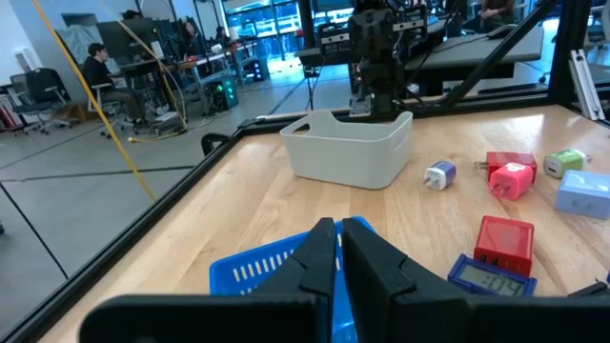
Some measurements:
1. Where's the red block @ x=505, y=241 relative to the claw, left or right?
Right.
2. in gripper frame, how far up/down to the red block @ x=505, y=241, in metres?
0.104 metres down.
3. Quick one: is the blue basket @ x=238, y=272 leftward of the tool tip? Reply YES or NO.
YES.
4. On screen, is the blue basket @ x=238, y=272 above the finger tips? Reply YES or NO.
NO.
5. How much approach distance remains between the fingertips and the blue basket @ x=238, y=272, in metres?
0.148 metres.
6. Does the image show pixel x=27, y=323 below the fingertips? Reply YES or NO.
YES.
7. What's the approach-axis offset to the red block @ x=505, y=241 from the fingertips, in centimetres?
15.6 centimetres.
